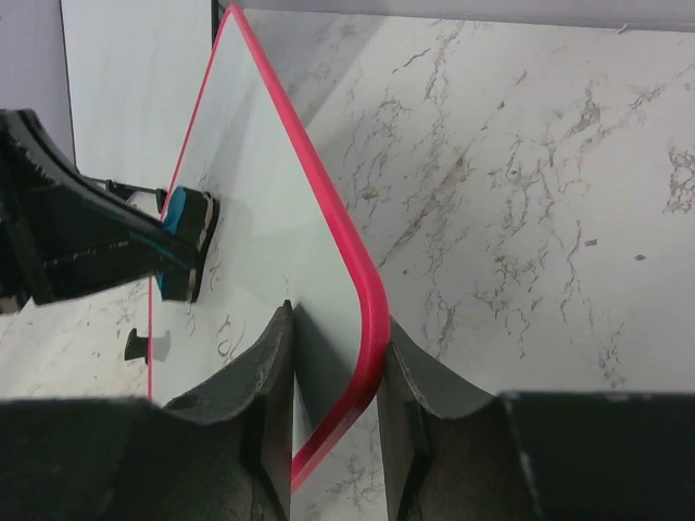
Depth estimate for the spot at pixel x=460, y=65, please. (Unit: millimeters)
approximately 400 mm
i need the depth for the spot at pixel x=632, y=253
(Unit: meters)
approximately 0.251 m
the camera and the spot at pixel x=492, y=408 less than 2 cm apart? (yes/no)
no
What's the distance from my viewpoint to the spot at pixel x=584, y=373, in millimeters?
approximately 235 mm
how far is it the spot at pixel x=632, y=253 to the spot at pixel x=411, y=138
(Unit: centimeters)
approximately 20.8 cm
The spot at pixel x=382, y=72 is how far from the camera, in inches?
approximately 18.0 in
